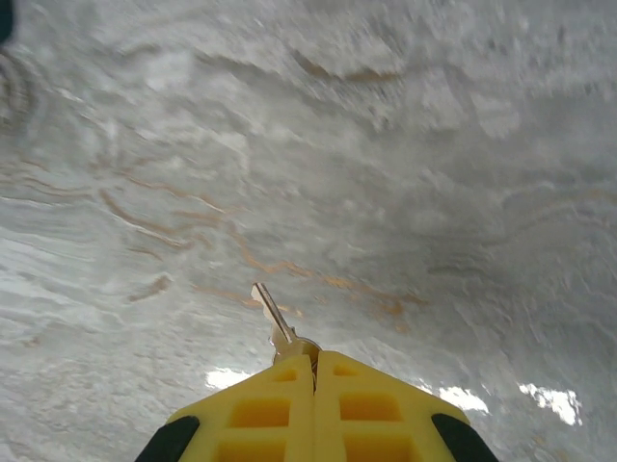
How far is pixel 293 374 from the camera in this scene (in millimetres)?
82

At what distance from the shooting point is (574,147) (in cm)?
11.1

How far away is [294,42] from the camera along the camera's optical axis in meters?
0.135

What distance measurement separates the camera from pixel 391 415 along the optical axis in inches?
2.76

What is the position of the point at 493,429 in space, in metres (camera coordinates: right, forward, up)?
(0.061, 0.123, -0.066)

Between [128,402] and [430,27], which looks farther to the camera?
[128,402]

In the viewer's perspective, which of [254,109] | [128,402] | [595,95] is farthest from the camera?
[128,402]

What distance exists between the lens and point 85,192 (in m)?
0.170

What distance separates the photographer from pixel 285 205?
0.141 meters

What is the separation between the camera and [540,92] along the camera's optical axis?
0.113 meters

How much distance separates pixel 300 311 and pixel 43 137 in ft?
0.483

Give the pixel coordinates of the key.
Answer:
[271,312]

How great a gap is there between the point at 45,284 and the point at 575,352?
221mm

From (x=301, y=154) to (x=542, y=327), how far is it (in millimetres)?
98

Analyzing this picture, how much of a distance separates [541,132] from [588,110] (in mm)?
13

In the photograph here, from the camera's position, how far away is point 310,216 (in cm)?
13.8

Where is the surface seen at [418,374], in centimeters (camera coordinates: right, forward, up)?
(3.8, 13.0, -5.0)

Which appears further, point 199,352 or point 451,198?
point 199,352
